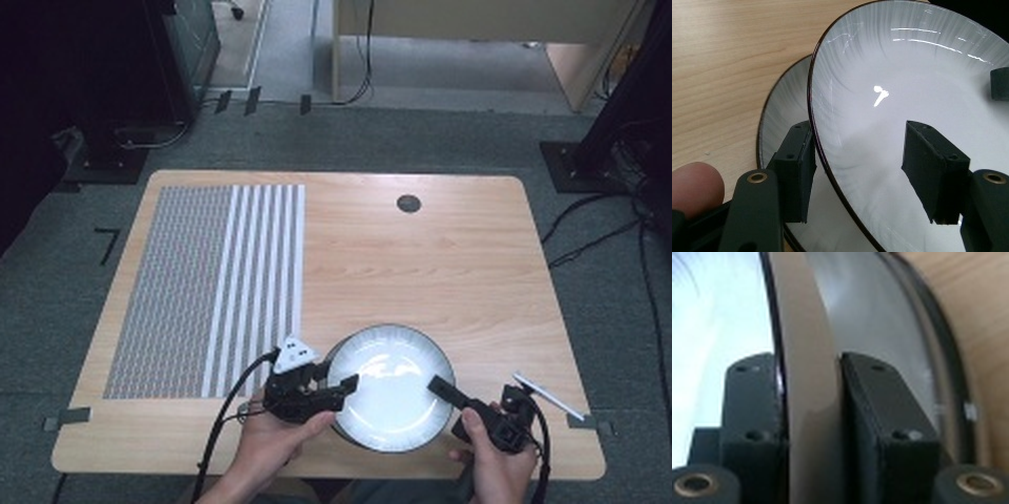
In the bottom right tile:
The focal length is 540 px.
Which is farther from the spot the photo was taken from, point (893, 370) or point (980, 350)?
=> point (980, 350)
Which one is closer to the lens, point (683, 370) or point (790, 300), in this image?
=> point (790, 300)
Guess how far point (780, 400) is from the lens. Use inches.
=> roughly 3.2 inches
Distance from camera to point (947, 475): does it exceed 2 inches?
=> yep
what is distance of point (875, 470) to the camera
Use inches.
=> roughly 3.0 inches
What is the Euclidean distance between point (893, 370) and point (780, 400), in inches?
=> roughly 1.0 inches
